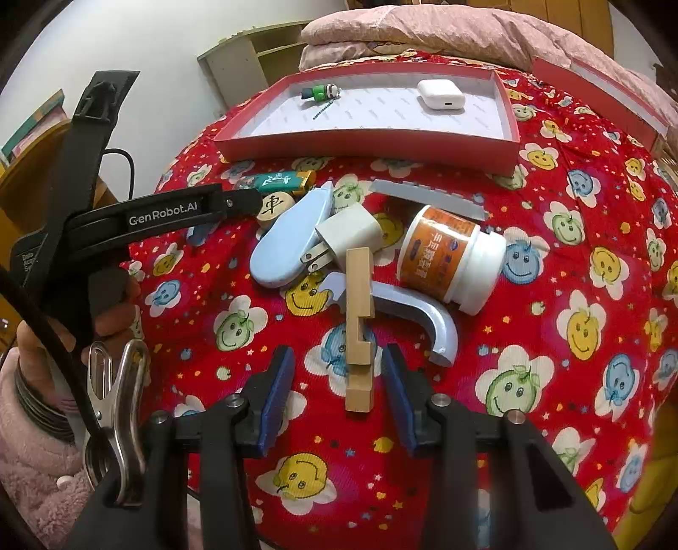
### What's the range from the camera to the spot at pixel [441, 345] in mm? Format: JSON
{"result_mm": 103}

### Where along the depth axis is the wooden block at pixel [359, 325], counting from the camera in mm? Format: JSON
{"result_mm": 116}

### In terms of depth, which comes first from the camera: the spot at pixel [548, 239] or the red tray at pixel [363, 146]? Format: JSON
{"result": "spot at pixel [548, 239]"}

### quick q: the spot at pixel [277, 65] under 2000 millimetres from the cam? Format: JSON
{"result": true}

